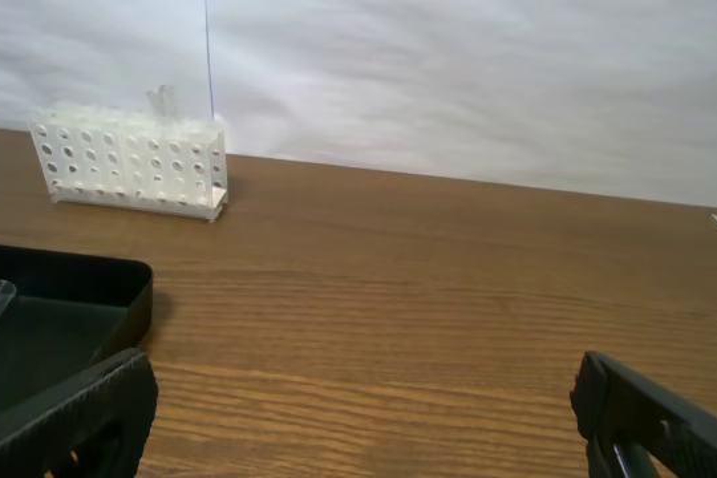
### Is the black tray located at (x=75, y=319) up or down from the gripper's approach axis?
Down.

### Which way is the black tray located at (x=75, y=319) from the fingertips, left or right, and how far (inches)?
Left 8.8 inches.

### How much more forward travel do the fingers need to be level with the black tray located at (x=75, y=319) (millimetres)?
184 millimetres.

